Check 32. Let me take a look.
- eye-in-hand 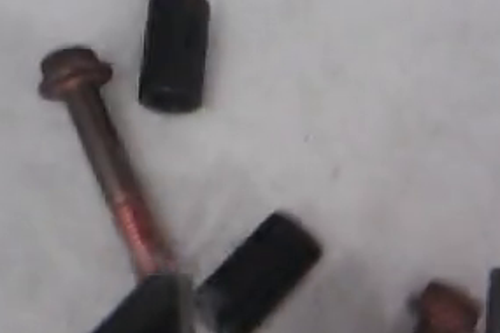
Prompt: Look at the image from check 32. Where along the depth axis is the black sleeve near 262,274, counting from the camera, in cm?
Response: 20.1 centimetres

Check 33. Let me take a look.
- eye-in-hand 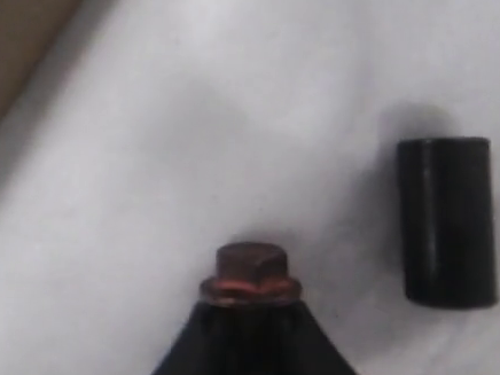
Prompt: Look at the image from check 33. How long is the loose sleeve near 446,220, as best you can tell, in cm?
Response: 3.6 centimetres

